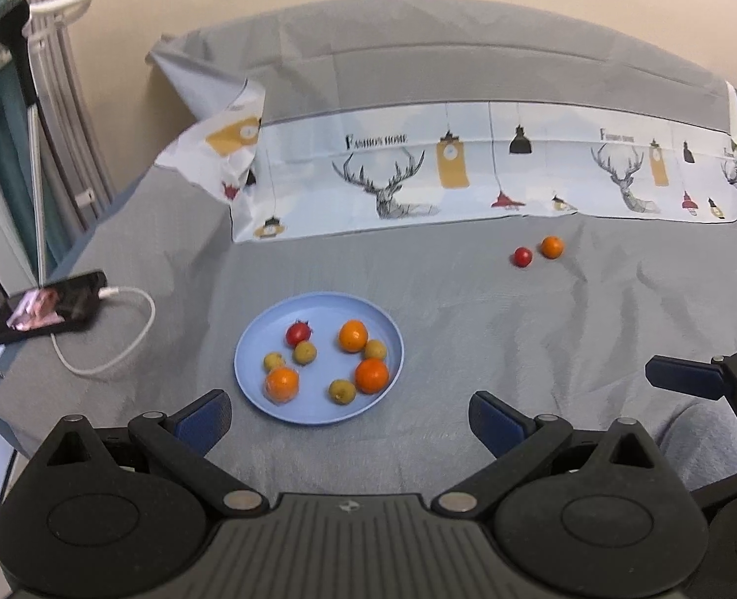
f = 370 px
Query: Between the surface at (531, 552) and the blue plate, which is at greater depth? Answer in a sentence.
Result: The blue plate, it's more distant.
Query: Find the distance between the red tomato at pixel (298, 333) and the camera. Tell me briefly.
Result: Looks like 17.0 inches.
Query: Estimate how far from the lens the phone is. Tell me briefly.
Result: Approximately 10.3 inches.
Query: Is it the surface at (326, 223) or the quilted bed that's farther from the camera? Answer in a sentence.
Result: No quilted bed in view, so I can't say.
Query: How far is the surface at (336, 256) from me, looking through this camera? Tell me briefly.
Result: 23.4 inches, roughly.
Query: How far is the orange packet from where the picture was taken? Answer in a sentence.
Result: I don't see an orange packet.
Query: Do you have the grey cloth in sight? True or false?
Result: true
